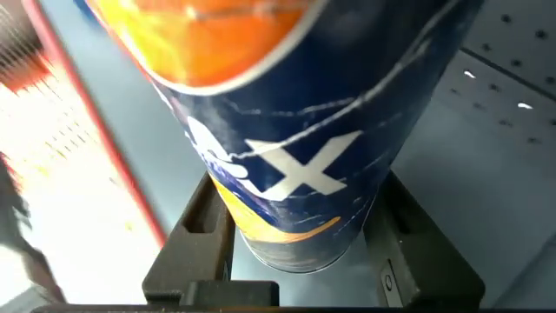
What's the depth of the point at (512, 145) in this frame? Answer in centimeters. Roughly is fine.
27 cm
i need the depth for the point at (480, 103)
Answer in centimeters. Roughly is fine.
27 cm
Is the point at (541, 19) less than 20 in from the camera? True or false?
true
